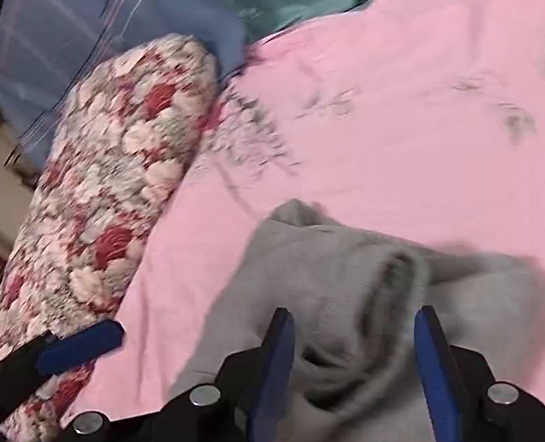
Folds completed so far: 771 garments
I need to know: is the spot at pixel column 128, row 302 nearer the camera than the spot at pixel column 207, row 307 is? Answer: Nope
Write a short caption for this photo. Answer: Gripper reaching toward grey cloth
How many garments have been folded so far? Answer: 771 garments
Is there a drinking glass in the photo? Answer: No
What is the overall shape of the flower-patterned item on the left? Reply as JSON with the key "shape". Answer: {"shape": "long and rounded"}
